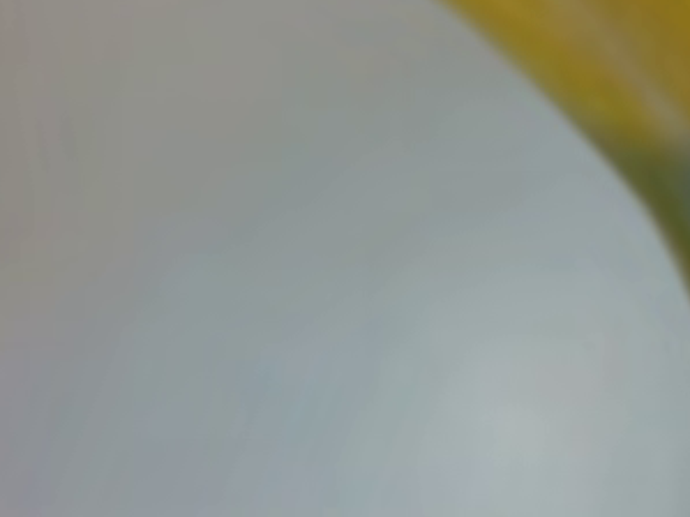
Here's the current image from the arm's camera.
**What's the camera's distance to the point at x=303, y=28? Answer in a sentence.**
The point at x=303, y=28 sits 23.1 cm from the camera.

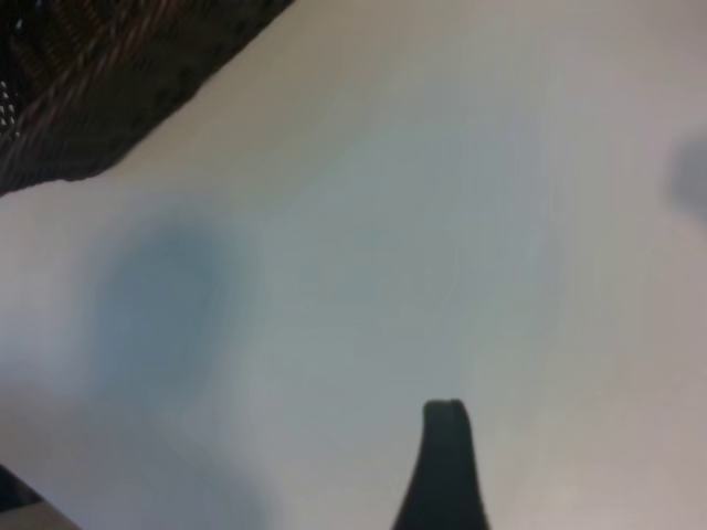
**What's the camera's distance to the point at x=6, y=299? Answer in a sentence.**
The point at x=6, y=299 sits 40.5 cm from the camera.

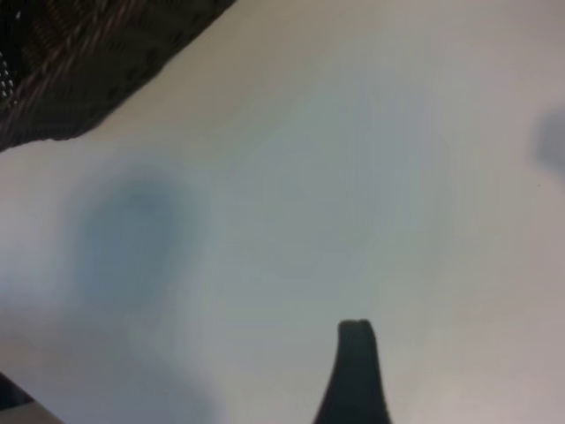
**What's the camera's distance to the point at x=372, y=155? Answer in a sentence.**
The point at x=372, y=155 sits 31.5 cm from the camera.

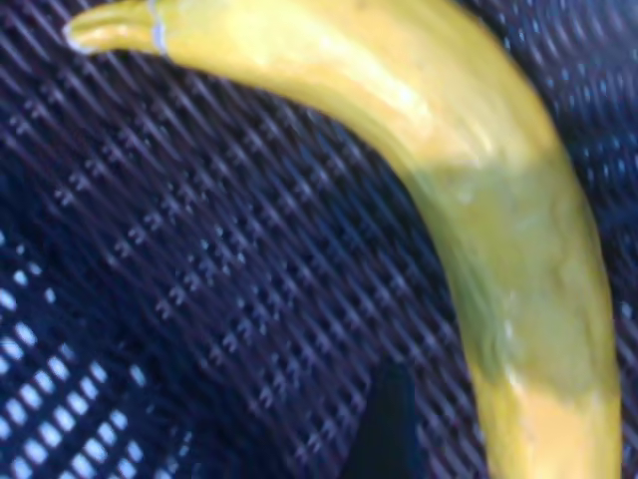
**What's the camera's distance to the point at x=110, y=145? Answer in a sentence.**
The point at x=110, y=145 sits 19.5 cm from the camera.

